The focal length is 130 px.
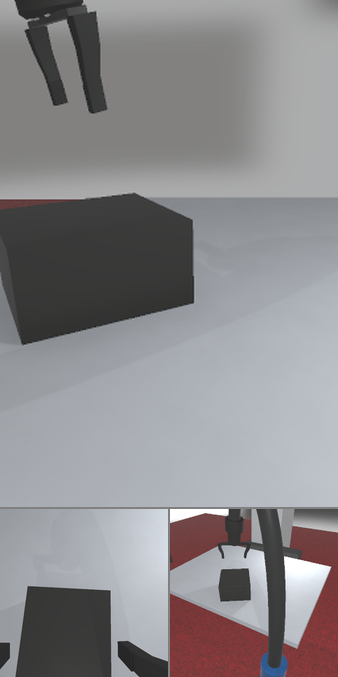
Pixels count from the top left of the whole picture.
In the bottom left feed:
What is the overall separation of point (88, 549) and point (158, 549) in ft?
0.599

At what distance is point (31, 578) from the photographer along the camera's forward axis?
0.318m

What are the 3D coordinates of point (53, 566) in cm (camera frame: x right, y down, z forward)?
(-8.2, -7.0, 33.1)

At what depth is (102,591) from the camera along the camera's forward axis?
0.772 feet

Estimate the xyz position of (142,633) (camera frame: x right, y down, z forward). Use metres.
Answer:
(0.131, 0.092, 0.316)

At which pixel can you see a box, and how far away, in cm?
(65, 633), 21.3 cm

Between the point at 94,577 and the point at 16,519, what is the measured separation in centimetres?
28.8

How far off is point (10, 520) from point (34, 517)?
72 mm

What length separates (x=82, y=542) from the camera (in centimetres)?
35.4

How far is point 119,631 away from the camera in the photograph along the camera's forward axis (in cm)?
31.2

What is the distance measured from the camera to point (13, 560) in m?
0.324

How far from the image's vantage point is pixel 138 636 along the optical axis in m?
0.314

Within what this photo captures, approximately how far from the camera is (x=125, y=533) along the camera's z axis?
37.1cm

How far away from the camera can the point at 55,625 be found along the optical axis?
0.214 m
